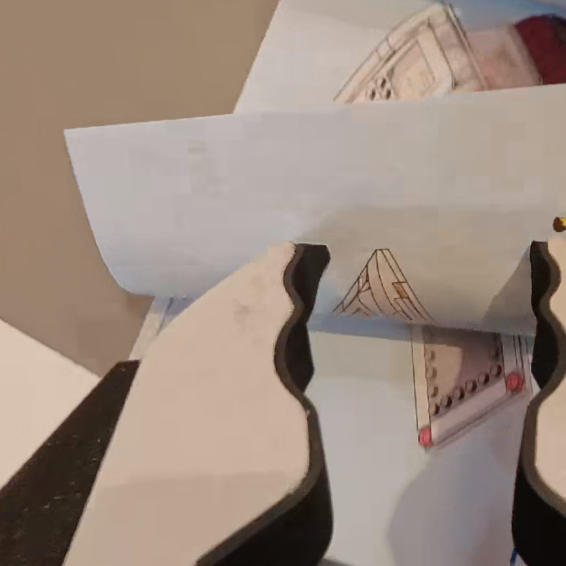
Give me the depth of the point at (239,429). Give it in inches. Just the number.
3.2
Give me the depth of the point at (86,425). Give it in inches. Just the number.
3.5
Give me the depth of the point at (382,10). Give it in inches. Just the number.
7.5
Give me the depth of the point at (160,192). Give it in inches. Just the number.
6.1
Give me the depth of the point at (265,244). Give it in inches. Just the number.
6.0
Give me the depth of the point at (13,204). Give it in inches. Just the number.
7.9
